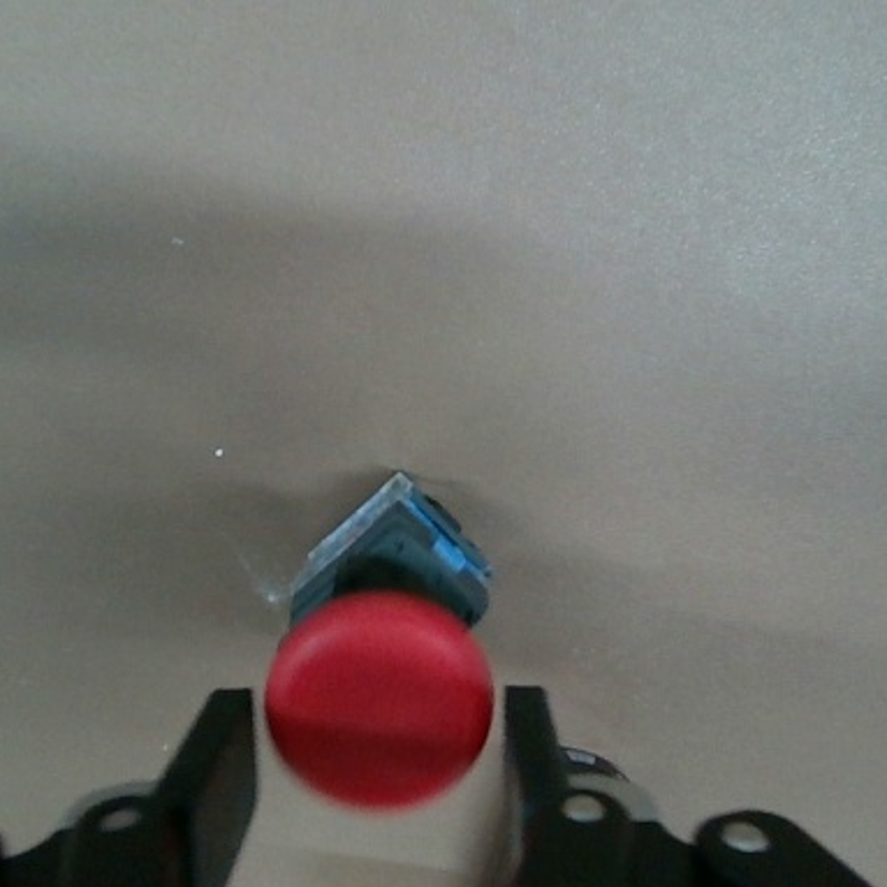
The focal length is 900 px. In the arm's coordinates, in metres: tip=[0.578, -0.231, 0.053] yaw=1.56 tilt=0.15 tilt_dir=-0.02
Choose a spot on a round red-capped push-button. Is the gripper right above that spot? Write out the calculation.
Round red-capped push-button: pixel (378, 695)
Where the gripper would land: (379, 738)
Gap right in the picture ≈ 0.001 m
Gap up in the picture ≈ 0.019 m
Picture right, in the arm's axes = (cos(yaw), sin(yaw)) = (cos(1.56), sin(1.56)) = (0.011, 1.000)
Picture up, in the arm's axes = (-sin(yaw), cos(yaw)) = (-1.000, 0.011)
Move = gap right · picture right + gap up · picture up = 0.001 · (0.011, 1.000) + 0.019 · (-1.000, 0.011) = (-0.019, 0.001) m
Target = tip + move = (0.578, -0.231) + (-0.019, 0.001) = (0.559, -0.230) m
Distance to move = √((-0.019)² + 0.001²) = 0.019 m
Lined up (within 0.02 m)? 0.019 < 0.02, so yes
